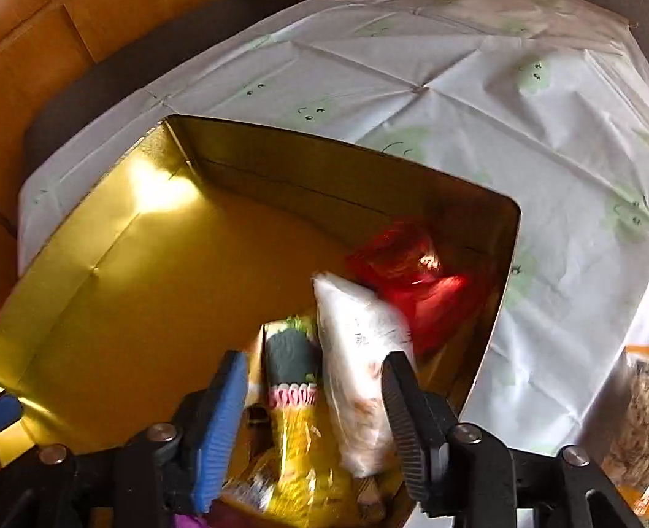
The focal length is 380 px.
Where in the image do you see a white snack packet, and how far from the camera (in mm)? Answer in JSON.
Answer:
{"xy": [361, 373], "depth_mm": 152}

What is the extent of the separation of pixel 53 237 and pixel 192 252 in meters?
0.11

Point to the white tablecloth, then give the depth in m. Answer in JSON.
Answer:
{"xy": [529, 120], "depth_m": 0.271}

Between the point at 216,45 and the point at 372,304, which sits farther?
the point at 216,45

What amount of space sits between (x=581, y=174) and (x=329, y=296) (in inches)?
8.74

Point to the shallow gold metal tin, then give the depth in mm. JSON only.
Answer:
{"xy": [82, 275], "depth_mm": 255}

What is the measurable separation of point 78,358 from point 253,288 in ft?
0.47

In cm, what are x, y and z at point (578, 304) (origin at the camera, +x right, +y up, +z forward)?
(15.2, -2.4, 18.8)

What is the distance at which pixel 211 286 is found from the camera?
0.24m

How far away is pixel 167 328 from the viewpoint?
0.746 ft

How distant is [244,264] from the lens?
0.24 meters

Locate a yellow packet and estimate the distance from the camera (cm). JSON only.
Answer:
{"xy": [300, 453], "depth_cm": 13.7}

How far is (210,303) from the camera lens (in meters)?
0.23

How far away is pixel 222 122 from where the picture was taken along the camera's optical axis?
0.834 feet

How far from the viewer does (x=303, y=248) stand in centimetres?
24.2

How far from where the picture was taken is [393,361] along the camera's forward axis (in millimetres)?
107

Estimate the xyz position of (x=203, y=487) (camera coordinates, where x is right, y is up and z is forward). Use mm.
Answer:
(-25, -47, 67)

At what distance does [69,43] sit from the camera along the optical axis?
1.740ft

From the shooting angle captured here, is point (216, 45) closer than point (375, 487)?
No

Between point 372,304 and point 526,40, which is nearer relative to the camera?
point 372,304

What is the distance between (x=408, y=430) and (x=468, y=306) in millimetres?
104
